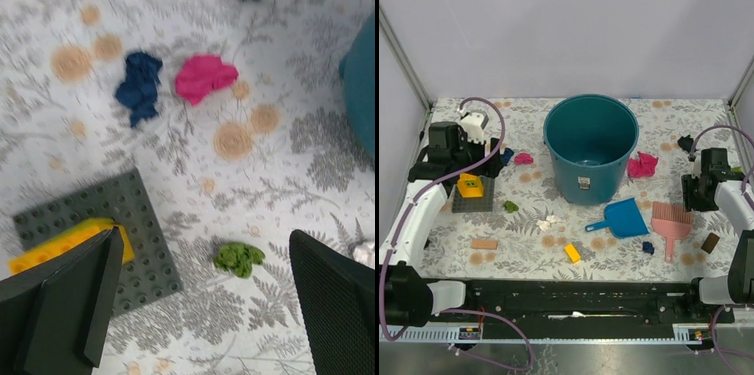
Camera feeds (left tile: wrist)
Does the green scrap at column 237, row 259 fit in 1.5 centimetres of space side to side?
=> No
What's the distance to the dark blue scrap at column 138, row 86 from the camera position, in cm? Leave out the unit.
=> 32.9
